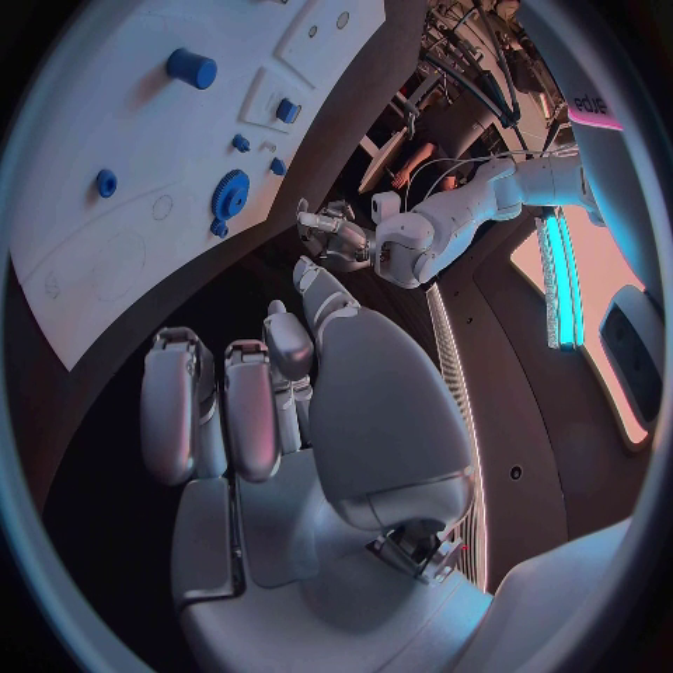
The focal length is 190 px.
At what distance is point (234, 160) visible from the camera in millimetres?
171

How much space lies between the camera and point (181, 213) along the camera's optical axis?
0.489ft

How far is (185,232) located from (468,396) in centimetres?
199.2

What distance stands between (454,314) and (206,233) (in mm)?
2502

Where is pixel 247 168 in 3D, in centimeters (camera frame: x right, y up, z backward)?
(-11.3, 18.2, -20.3)

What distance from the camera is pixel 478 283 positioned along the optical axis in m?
1.908

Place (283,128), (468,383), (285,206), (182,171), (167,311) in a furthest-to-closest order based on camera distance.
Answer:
(468,383), (285,206), (167,311), (283,128), (182,171)

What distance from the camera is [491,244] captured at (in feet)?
6.467

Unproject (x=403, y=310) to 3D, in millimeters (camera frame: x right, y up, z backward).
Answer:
(775, 227, -1949)

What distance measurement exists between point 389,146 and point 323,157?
1223 mm

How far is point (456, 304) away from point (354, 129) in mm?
2274

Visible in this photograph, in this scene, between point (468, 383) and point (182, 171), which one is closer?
point (182, 171)

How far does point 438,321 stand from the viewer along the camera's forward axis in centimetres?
222.0

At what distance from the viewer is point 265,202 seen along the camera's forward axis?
0.315 m

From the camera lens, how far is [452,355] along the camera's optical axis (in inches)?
71.36

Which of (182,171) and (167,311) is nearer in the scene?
(182,171)

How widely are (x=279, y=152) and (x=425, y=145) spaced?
183.2cm

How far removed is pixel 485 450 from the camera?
1.087 m

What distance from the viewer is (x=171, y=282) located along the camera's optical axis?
206 mm

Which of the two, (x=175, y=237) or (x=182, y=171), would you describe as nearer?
(x=182, y=171)

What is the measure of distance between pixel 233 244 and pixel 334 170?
1.405ft

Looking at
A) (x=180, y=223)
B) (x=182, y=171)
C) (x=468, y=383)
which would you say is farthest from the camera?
(x=468, y=383)

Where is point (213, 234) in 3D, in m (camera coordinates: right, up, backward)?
(-0.174, 0.121, -0.234)
